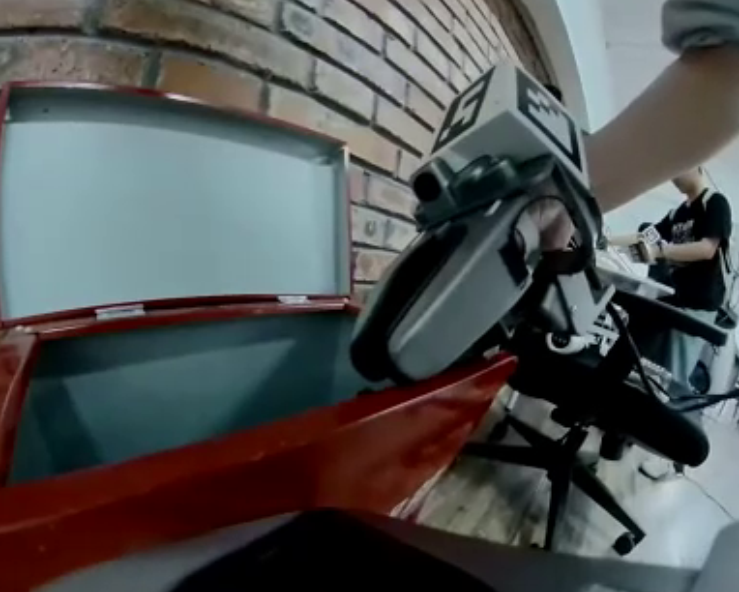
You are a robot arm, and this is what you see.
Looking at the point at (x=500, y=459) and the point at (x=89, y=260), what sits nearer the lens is the point at (x=89, y=260).
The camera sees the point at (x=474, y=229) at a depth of 15.5 centimeters.
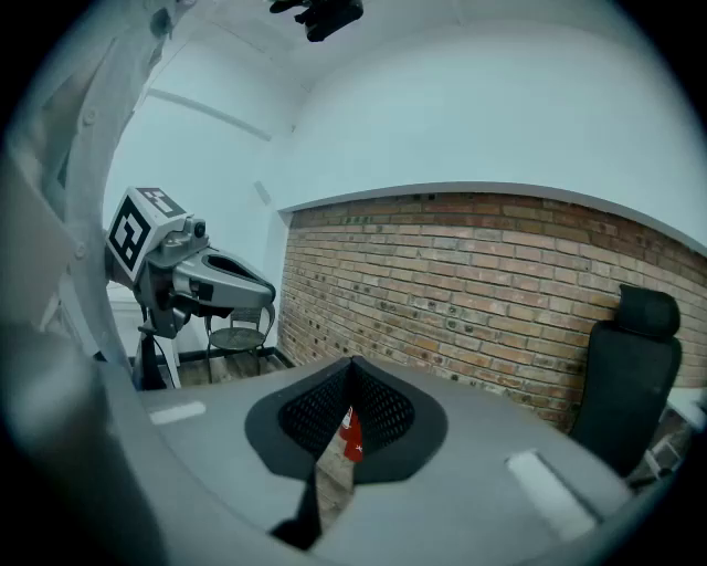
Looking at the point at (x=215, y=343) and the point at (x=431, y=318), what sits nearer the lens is the point at (x=431, y=318).
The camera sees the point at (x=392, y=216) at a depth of 87.5 centimeters.
